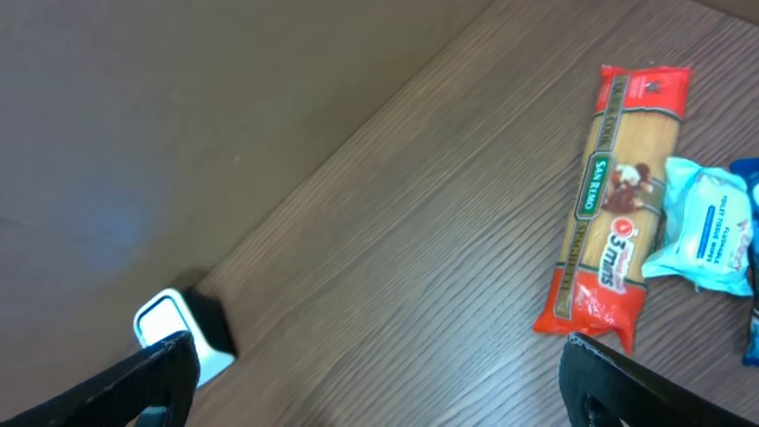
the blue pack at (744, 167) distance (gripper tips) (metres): 0.437
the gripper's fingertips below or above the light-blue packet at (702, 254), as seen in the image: below
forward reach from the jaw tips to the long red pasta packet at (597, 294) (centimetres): 22.0
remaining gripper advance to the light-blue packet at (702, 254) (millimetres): 217
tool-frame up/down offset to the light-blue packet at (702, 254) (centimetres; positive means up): -10.0
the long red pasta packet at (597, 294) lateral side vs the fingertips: right
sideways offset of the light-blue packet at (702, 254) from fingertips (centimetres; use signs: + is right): 28.3
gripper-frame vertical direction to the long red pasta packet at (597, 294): down
